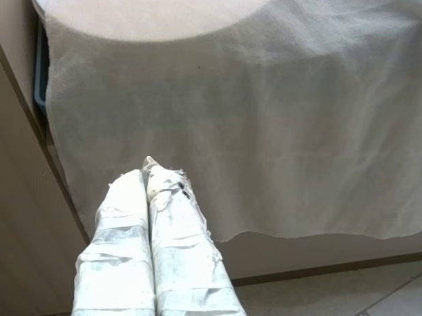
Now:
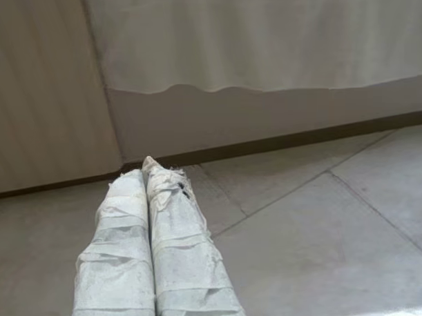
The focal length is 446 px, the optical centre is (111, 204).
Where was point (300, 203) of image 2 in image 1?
out of view
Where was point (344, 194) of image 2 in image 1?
out of view
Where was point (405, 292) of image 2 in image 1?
out of view
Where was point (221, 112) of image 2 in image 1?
[234, 254]
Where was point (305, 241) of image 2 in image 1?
out of view
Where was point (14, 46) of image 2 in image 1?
out of view
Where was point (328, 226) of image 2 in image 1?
out of view
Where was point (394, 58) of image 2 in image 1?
out of view
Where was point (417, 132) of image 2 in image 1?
out of view
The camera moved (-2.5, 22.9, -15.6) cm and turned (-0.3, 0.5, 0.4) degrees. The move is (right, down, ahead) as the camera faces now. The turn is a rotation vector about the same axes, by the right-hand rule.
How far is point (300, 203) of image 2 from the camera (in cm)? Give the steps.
In image 1: out of view, so can't triangulate
Depth by eye: about 82.4 cm
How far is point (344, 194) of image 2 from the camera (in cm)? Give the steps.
In image 1: out of view, so can't triangulate
Depth by eye: about 82.0 cm
